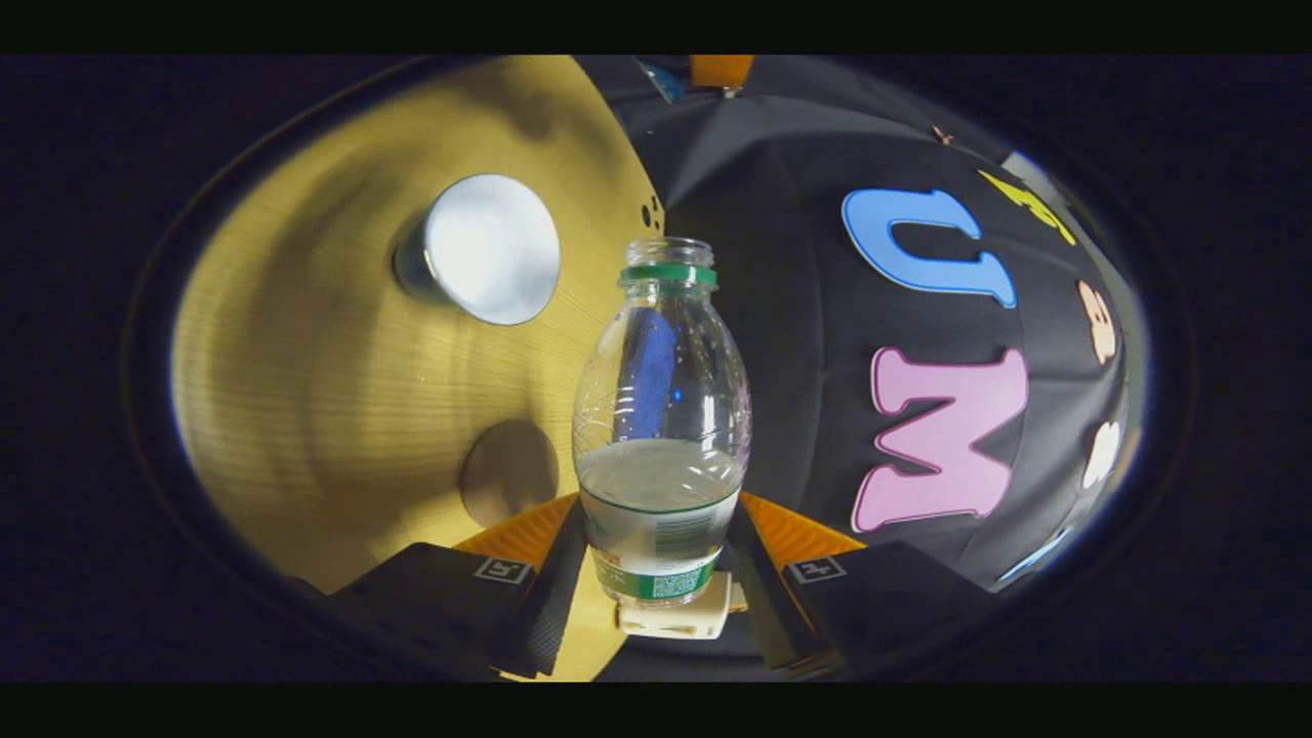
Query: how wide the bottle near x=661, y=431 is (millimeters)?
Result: Roughly 61 millimeters.
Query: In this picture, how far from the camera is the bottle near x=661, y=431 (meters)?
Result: It's roughly 0.099 meters from the lens.
